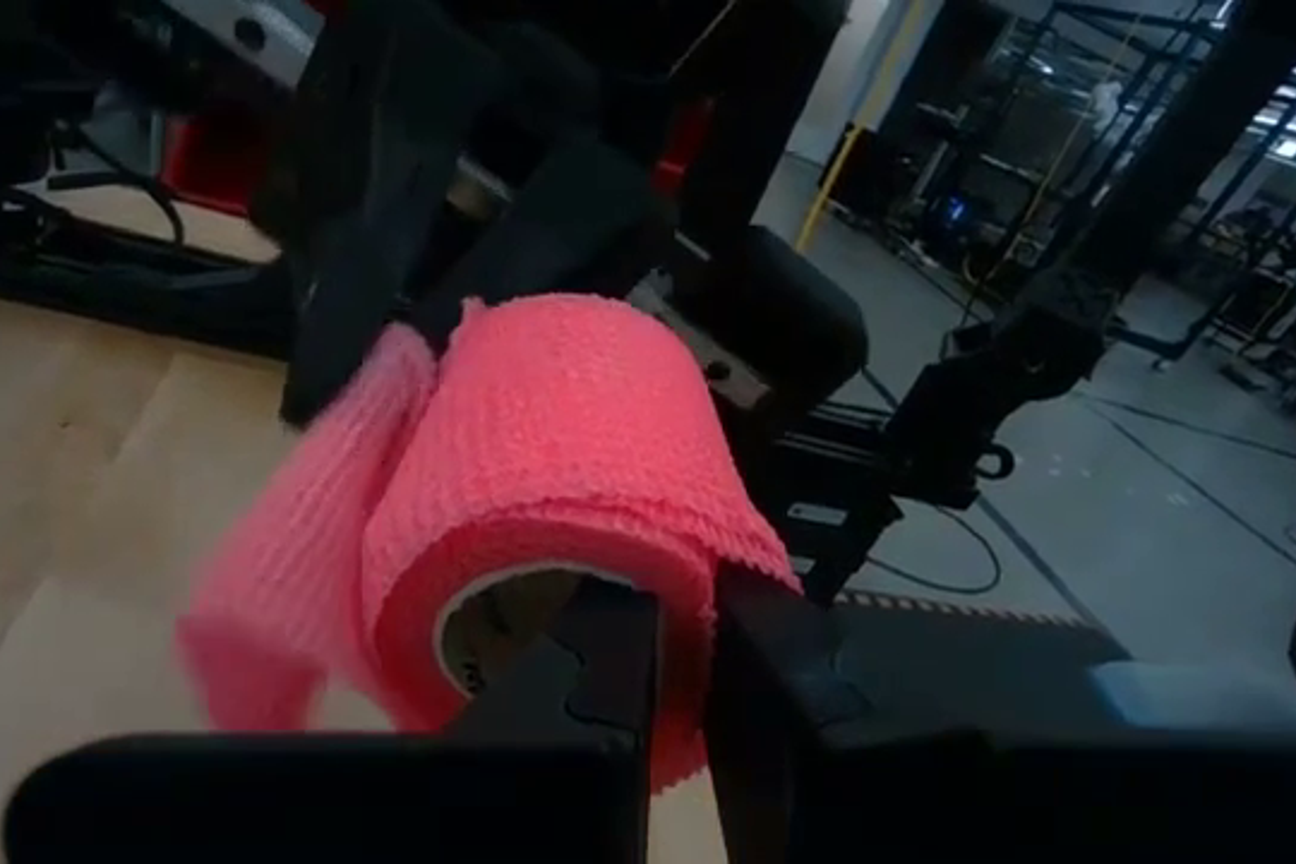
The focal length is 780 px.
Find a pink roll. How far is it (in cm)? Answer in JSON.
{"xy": [536, 464], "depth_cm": 8.6}
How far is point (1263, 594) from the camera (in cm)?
267.2
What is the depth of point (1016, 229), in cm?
457.9
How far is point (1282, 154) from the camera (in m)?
4.504
